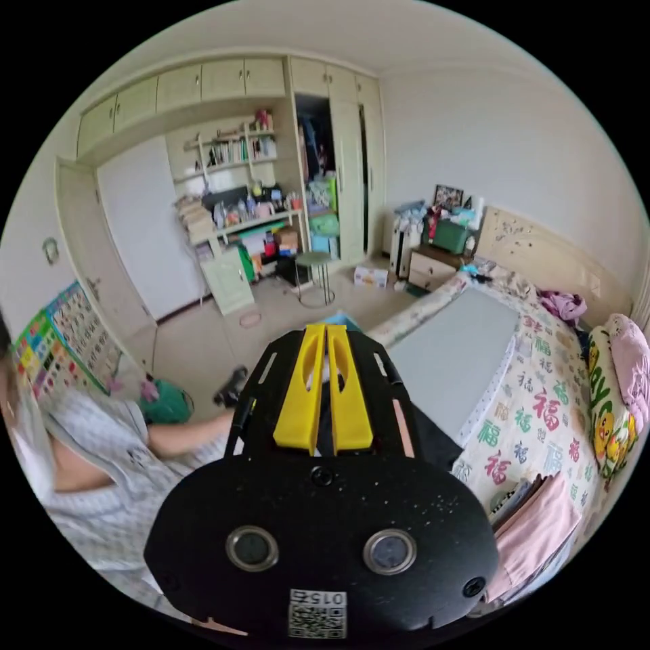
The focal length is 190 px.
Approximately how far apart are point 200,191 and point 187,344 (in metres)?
1.830

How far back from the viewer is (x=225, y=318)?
2151mm

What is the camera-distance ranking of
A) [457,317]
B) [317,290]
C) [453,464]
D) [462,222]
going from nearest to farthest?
[453,464], [457,317], [462,222], [317,290]

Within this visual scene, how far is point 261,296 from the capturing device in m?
2.445

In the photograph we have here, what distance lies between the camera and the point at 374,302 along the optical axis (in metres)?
2.136

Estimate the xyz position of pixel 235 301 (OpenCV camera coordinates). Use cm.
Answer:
(-112.2, -36.8, 217.4)

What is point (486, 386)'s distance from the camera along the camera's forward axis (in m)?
0.693

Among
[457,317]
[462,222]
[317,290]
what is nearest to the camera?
[457,317]

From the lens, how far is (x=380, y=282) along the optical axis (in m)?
2.288

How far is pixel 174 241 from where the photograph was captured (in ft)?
5.841

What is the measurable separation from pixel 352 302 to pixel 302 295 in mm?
639

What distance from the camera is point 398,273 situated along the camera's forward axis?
2.391 metres

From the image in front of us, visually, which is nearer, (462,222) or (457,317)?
(457,317)

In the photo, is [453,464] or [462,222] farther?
[462,222]

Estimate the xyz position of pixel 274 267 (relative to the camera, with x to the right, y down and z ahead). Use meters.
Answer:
(-0.792, -0.948, 2.697)

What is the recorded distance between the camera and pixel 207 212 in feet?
4.973

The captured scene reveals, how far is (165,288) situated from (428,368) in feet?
9.820

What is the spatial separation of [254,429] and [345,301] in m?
2.180

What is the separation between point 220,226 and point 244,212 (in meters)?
0.306

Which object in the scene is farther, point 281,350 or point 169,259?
point 169,259

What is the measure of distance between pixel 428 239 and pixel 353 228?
1.088 meters

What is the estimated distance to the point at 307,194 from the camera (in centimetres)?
198.1

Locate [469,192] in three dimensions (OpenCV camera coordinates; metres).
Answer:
(1.621, -1.587, 1.477)
